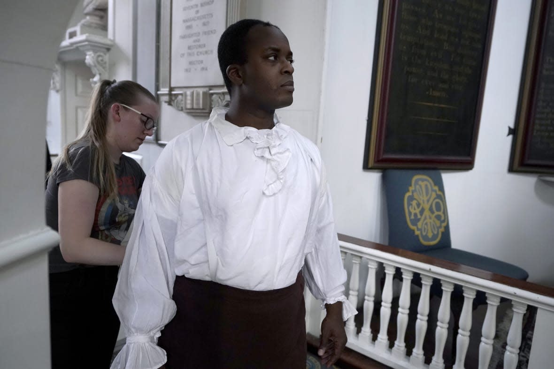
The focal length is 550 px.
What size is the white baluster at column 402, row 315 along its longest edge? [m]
0.321
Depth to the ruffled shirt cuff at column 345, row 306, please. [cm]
150.6
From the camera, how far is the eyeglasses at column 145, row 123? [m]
1.672
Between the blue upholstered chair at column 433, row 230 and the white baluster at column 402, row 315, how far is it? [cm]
63.1
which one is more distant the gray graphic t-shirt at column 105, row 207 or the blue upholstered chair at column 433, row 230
blue upholstered chair
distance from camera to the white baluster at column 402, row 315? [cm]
201.1
